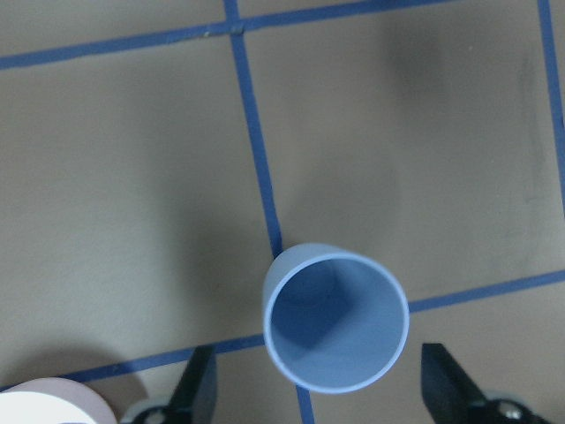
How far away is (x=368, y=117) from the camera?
315mm

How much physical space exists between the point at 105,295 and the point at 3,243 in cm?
8.2

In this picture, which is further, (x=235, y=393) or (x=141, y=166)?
(x=235, y=393)

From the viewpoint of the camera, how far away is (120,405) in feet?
1.04

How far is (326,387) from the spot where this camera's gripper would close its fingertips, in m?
0.07

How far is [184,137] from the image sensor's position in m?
0.30

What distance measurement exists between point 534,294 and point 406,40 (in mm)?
231

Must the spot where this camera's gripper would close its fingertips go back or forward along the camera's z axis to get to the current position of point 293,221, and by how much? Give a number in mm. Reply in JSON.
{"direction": "forward", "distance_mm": 156}

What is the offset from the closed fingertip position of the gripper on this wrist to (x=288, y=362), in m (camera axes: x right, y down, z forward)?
(-0.011, 0.025, 0.067)

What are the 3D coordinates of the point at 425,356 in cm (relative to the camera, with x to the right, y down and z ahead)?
(5.0, 5.1, 14.5)

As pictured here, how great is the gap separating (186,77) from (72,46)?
8.2 centimetres

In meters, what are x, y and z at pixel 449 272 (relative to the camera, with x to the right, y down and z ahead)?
(0.133, 0.048, 0.331)

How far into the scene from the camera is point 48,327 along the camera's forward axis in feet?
1.01

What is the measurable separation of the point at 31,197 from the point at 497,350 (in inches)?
15.17

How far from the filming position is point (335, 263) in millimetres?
313

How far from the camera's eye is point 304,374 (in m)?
0.22

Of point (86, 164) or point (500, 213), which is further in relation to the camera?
point (500, 213)

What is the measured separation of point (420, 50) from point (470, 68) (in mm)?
42

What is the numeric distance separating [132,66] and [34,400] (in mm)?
239

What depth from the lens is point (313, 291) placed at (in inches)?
12.59

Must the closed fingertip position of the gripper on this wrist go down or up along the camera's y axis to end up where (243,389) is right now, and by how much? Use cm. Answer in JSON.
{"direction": "down", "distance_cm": 8.2}

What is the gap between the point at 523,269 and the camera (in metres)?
0.34

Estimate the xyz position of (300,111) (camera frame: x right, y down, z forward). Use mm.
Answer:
(12, -77, 310)

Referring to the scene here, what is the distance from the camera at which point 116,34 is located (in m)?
0.29

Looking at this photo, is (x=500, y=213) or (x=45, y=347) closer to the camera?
(x=45, y=347)
